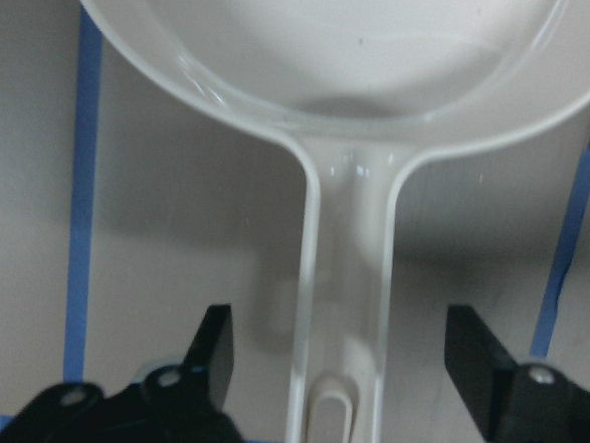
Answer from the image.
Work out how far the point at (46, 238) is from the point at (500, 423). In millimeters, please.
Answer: About 212 millimeters, straight-line.
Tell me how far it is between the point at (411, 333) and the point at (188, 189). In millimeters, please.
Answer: Approximately 134 millimeters.
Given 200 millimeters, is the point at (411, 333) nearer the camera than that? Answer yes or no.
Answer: no
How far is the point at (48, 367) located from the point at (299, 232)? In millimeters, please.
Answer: I get 143 millimeters.
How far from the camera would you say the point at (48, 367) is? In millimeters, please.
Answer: Maybe 235 millimeters.
